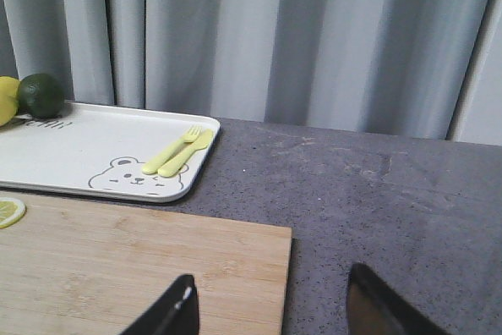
- What is the current distance between the fingertips and the wooden board at (85, 266)?
- Approx. 299 millimetres.
